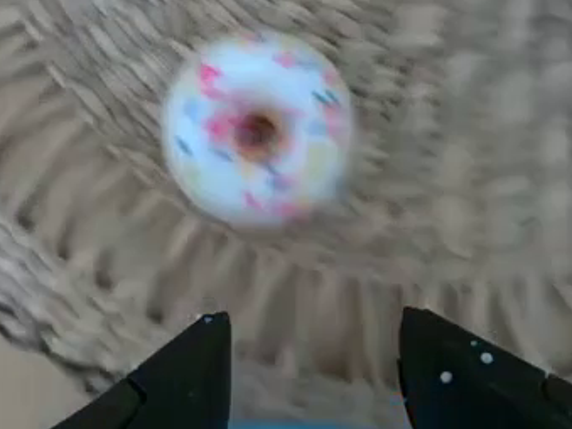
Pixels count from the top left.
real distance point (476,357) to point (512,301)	0.07 meters.
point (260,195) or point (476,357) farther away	Point (260,195).
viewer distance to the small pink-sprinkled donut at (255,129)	0.13 meters.
